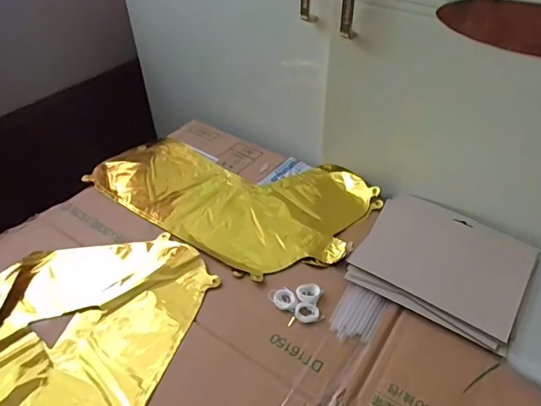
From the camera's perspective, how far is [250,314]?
20.11 inches

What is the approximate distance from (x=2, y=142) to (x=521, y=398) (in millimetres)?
997

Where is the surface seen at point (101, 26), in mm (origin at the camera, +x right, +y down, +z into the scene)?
(-395, -412, 1050)

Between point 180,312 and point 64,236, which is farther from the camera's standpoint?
point 64,236

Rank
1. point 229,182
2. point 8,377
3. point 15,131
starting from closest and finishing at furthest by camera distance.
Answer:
point 8,377 → point 229,182 → point 15,131

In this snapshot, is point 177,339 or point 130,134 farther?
point 130,134

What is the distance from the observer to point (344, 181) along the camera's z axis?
674 millimetres

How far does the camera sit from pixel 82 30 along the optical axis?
1.036m

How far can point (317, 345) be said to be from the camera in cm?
48.2

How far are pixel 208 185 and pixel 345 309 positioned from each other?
296 mm

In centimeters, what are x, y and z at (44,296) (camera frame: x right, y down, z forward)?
(-27.1, 11.2, 54.0)

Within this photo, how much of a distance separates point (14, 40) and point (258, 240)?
2.363ft

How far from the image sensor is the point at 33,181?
41.52 inches

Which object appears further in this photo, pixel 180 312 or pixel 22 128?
pixel 22 128

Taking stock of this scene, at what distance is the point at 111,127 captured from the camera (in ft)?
3.872

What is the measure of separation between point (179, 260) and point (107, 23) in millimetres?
752

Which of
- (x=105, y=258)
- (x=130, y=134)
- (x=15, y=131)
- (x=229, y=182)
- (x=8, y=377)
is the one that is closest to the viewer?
(x=8, y=377)

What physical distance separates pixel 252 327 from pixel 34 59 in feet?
2.750

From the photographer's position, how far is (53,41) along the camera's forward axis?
1.002 m

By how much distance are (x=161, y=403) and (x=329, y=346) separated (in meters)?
0.181

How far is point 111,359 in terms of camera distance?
471 millimetres

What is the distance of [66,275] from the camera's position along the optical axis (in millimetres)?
550

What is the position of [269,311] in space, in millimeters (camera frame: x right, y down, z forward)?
(-1, 126, 514)
